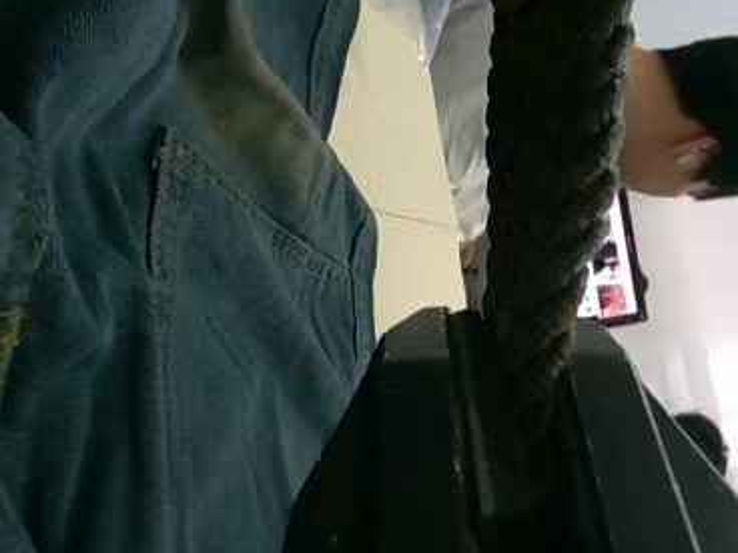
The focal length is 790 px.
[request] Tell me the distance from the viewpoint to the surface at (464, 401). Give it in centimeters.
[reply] 7cm
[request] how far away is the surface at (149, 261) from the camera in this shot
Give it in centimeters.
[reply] 21cm
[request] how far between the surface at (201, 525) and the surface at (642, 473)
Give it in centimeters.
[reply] 17cm
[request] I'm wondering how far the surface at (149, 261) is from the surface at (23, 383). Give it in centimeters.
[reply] 5cm
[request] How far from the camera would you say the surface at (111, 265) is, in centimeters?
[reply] 19cm
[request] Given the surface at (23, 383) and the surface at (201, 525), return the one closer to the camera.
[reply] The surface at (23, 383)
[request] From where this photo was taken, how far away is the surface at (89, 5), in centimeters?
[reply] 19cm
